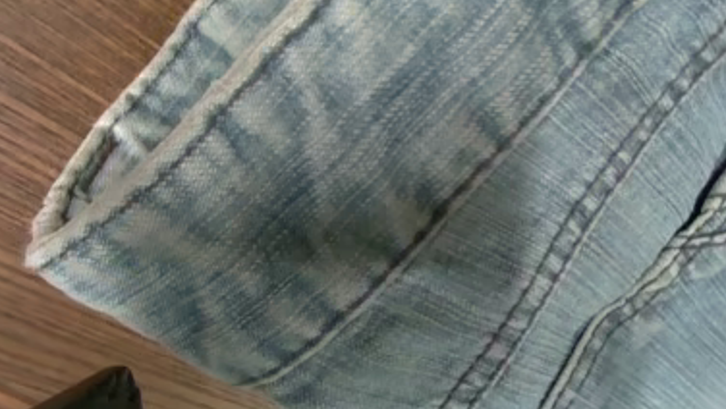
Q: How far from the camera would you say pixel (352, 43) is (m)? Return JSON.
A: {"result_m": 0.132}
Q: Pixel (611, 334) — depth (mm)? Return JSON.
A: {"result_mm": 185}
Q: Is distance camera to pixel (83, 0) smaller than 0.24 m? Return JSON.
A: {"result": true}
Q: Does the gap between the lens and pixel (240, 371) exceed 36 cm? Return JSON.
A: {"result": false}
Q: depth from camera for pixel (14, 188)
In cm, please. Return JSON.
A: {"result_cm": 12.9}
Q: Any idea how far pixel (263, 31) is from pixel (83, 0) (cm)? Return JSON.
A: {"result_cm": 3.2}
